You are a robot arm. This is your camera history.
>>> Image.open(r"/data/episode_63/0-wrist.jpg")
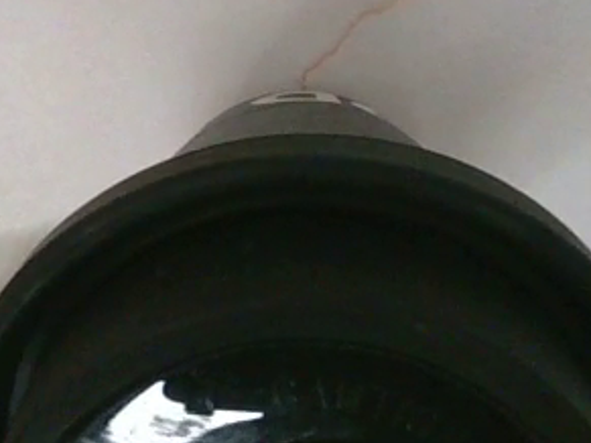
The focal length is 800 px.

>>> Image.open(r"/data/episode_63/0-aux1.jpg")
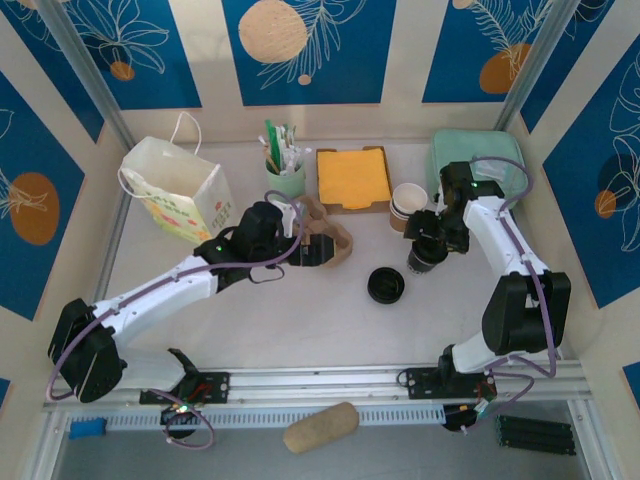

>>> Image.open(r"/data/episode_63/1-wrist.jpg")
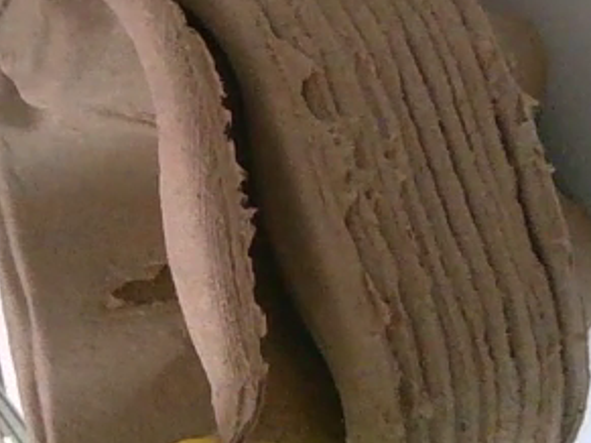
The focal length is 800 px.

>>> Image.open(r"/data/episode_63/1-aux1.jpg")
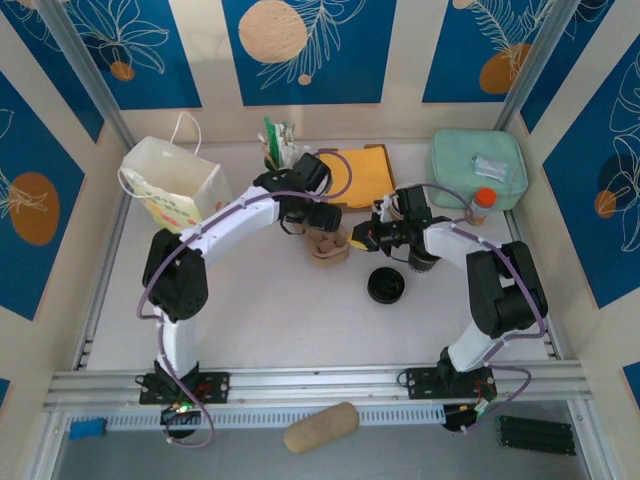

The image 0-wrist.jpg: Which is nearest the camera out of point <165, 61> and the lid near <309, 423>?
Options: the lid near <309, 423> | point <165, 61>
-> the lid near <309, 423>
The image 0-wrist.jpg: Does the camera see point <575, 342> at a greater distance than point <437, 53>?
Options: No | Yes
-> No
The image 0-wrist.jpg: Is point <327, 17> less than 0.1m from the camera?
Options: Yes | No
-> No
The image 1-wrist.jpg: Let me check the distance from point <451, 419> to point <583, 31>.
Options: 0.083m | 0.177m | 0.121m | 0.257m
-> 0.083m
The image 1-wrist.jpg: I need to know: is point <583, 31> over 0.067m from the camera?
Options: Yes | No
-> Yes
